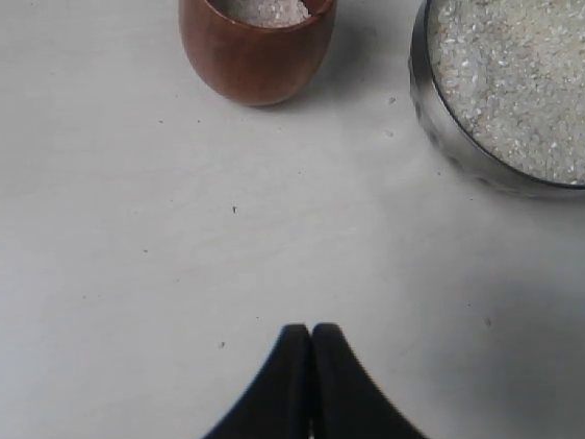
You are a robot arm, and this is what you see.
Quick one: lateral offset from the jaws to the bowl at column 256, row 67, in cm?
About 2.4 centimeters to the left, I think.
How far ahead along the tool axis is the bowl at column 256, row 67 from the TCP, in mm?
About 145 millimeters along the axis.
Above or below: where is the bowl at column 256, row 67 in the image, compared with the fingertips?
In the image, the bowl at column 256, row 67 is above the fingertips.
